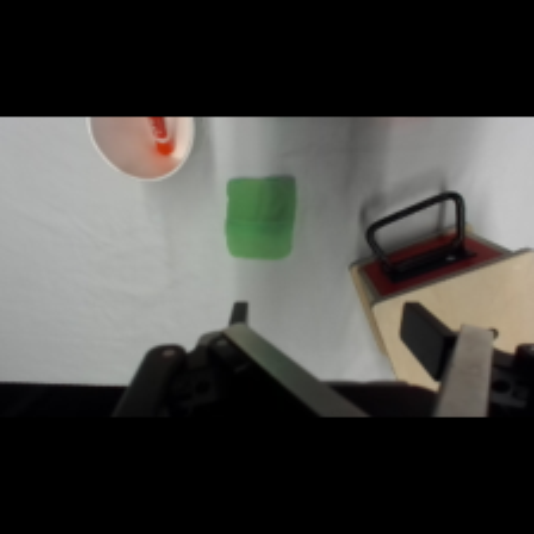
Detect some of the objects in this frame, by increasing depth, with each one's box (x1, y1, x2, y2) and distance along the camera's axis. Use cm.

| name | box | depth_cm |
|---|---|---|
| wooden box | [350, 229, 534, 391] | 27.4 |
| white bowl | [88, 117, 195, 181] | 28.1 |
| red marker | [148, 117, 174, 155] | 30.5 |
| green cloth | [226, 176, 296, 260] | 32.2 |

